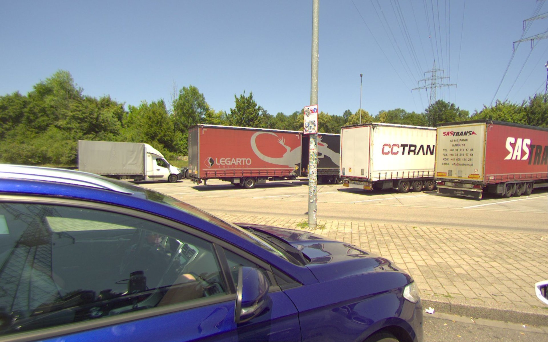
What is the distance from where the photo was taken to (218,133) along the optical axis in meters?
17.9

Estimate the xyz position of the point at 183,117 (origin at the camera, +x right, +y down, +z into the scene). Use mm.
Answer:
(-13294, -7702, 40390)

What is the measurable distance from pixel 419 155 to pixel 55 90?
46165 mm

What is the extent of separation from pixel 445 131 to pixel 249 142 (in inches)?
462

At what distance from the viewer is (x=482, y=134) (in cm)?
1415

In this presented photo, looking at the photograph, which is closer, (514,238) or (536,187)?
(514,238)

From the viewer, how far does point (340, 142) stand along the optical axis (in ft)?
58.1

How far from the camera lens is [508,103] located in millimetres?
38516

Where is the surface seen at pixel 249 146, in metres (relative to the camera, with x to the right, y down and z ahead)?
(-1.82, -1.70, 19.03)

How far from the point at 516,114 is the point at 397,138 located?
29.8 meters

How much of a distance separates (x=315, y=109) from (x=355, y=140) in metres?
10.9

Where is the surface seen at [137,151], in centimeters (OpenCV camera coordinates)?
(-1082, -165, 2200)

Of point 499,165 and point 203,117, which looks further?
point 203,117

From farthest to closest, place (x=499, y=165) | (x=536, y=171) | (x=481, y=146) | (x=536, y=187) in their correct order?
1. (x=536, y=187)
2. (x=536, y=171)
3. (x=499, y=165)
4. (x=481, y=146)

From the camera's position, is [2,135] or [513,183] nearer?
[513,183]

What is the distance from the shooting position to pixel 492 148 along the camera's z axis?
14.7 metres

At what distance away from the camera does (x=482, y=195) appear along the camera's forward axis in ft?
50.1

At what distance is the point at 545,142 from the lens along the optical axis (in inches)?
719

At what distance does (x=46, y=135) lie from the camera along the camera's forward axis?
113ft

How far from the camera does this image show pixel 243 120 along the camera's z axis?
154 feet

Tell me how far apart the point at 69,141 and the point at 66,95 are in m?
16.5

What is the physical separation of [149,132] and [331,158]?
83.4 ft

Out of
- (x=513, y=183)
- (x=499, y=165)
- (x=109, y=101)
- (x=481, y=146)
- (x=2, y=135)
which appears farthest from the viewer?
(x=109, y=101)
